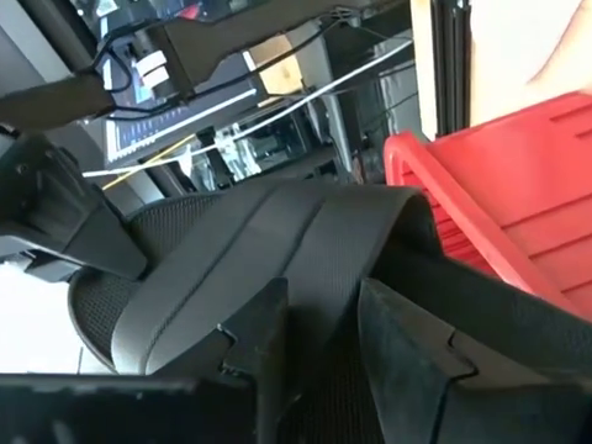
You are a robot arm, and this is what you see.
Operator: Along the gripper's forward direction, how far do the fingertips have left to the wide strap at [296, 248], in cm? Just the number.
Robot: 1.7
